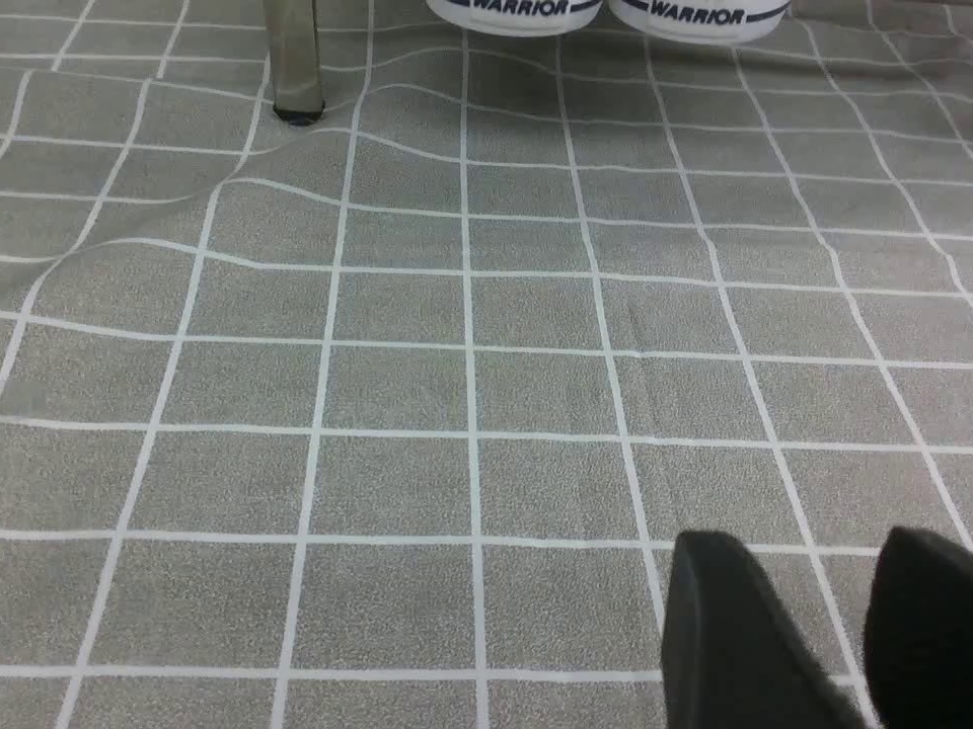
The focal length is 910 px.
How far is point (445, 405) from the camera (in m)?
0.292
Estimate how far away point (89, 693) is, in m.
0.218
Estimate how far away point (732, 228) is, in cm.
37.5
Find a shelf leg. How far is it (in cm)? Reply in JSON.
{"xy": [294, 60], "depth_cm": 38.7}
